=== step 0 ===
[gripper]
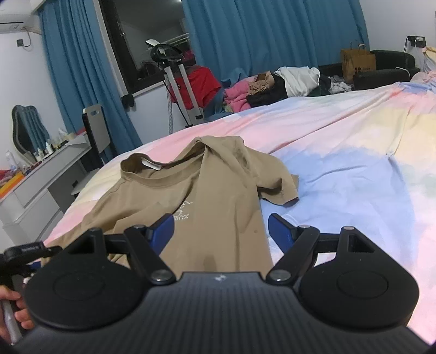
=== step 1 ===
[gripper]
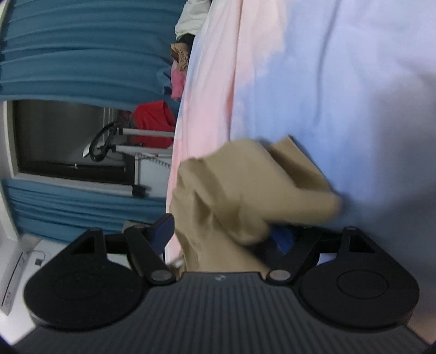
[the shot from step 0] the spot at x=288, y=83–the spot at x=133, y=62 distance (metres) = 1.49
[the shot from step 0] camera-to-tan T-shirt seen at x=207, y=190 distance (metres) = 0.33
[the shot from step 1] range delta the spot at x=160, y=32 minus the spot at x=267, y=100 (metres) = 1.04
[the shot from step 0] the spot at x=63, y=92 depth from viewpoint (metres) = 1.49
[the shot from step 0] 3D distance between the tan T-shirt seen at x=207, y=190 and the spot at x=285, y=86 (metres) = 1.06
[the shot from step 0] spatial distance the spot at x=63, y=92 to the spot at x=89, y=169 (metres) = 0.88
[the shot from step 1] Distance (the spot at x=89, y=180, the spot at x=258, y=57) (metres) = 2.06
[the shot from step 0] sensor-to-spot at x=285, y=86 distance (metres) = 1.14
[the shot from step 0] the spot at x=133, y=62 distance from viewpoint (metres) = 1.67
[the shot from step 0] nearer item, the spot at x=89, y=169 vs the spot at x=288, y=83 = spot at x=288, y=83
